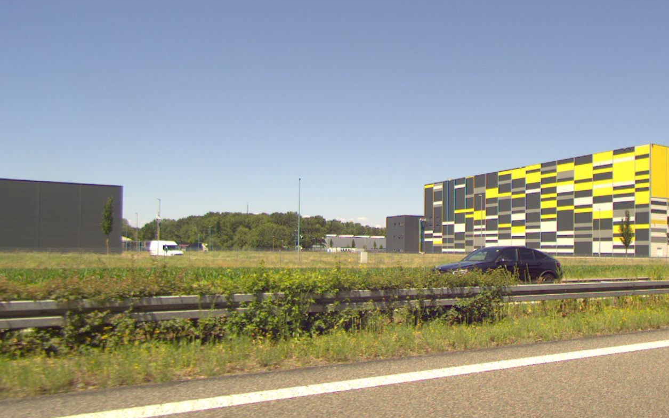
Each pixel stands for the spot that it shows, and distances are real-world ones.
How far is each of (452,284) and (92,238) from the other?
72.9m

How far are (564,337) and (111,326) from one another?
6319mm

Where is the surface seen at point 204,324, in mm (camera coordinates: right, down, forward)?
(-1759, 1527, 7323)

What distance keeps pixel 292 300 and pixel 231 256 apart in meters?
56.5

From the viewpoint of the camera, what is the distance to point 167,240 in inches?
2788

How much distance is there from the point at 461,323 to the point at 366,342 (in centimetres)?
170

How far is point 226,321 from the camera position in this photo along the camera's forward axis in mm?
7389

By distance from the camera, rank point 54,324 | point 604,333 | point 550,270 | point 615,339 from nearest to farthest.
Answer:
point 54,324 → point 615,339 → point 604,333 → point 550,270

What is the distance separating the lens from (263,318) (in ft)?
24.4

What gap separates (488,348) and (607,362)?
1469 mm

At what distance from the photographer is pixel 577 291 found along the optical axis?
411 inches

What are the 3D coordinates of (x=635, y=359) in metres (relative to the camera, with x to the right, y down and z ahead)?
(3.86, 1.84, 6.29)

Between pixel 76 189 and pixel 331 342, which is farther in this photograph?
pixel 76 189

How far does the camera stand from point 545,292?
396 inches

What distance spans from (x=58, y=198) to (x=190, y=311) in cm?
7312

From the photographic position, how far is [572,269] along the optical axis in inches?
441

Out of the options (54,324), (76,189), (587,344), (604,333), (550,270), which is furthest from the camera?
(76,189)

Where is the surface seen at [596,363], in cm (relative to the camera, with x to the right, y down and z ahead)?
(317, 179, 599)

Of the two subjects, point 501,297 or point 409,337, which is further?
point 501,297

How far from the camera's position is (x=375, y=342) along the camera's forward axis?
6.84 m

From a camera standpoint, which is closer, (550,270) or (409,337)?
(409,337)

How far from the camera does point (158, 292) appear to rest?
7277 mm

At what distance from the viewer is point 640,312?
9.21 metres
